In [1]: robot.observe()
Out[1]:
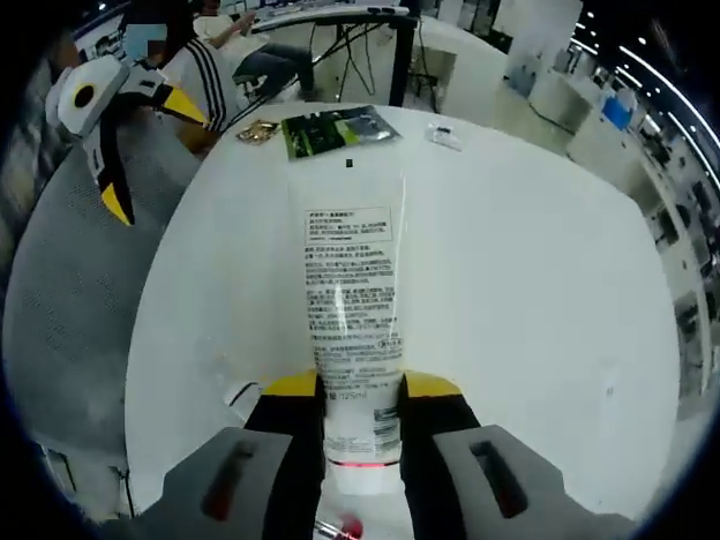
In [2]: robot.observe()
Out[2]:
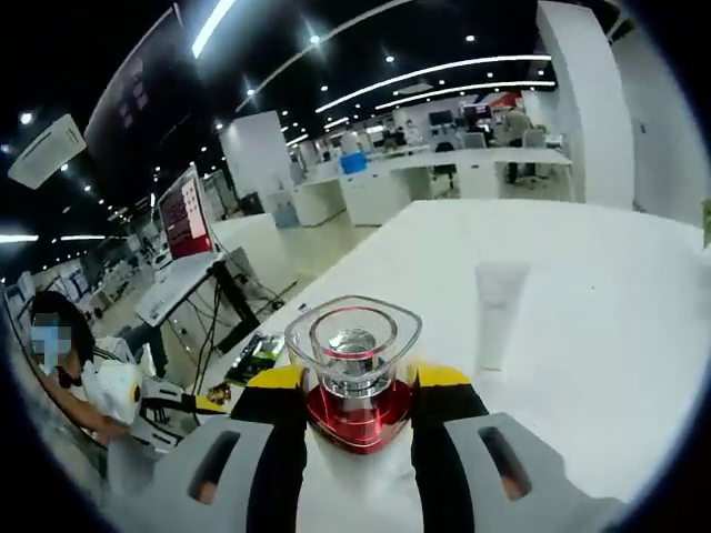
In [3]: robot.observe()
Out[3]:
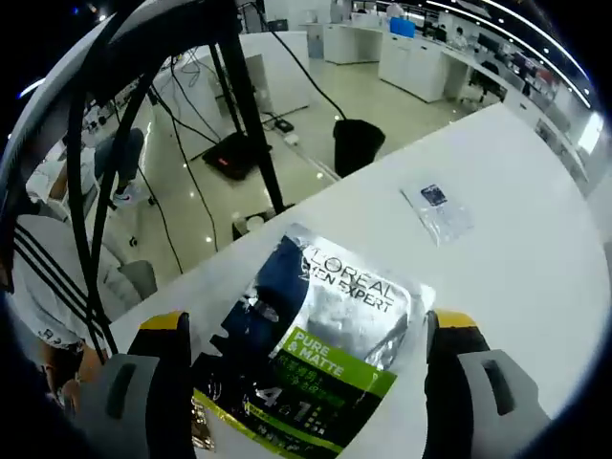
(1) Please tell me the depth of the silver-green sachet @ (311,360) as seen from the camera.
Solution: 10.3 centimetres
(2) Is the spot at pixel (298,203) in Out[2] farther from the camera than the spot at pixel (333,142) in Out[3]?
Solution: yes
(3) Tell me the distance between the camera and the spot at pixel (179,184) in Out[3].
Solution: 124.0 centimetres
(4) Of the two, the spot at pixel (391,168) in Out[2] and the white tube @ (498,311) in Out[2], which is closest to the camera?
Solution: the white tube @ (498,311) in Out[2]
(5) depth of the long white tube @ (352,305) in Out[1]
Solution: 9.5 centimetres
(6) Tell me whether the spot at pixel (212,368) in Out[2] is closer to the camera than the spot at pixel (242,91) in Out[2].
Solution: yes
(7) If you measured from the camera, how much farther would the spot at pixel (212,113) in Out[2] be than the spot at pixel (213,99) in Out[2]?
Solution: 42.9 centimetres
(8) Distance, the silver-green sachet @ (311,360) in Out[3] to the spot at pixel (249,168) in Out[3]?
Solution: 123.9 centimetres
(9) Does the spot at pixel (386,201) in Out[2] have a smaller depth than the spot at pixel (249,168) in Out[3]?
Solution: no
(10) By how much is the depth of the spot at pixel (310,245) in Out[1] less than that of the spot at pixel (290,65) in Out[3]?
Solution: 109.7 centimetres
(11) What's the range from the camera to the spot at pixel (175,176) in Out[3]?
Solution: 128.8 centimetres
